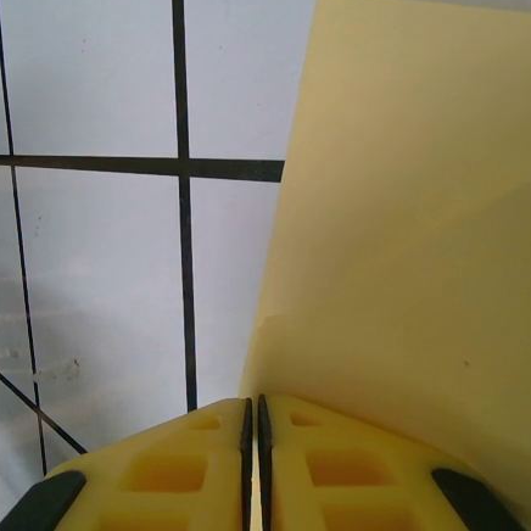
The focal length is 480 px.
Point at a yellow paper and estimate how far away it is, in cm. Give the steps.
Location: (448, 292)
Endpoints: (438, 446), (480, 8)
Apparent size = sqrt((480 - 438)**2 + (446 - 8)**2) = 440 px
Real size ~ 6.0 cm
Depth = focal length * real size / apparent size = 480 * 6.0 / 440 = 6.5 cm
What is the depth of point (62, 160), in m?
0.145
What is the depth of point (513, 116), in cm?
5.8
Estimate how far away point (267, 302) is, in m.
0.092
